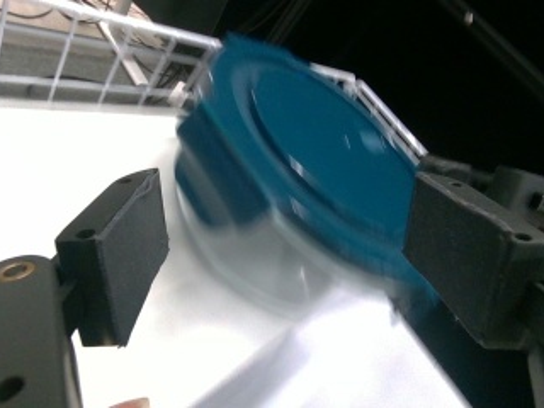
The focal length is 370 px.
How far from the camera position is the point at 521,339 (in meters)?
0.080

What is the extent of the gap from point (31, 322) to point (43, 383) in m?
0.014

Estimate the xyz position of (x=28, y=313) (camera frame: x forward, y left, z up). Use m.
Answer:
(0.059, 0.040, -0.018)

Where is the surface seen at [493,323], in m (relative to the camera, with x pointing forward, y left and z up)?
(0.081, -0.048, -0.026)

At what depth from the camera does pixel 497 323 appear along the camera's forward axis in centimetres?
8.1

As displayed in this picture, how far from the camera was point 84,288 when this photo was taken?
75 millimetres

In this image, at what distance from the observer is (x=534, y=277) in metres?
0.077

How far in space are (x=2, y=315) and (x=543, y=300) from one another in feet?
0.324

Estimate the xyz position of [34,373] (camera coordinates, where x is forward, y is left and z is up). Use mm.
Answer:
(49, 32, -23)

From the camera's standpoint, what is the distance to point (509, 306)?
3.12 inches

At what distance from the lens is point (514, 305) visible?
0.079 meters

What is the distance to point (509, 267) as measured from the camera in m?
0.076

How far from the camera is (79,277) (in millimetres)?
74

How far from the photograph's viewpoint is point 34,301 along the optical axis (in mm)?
62
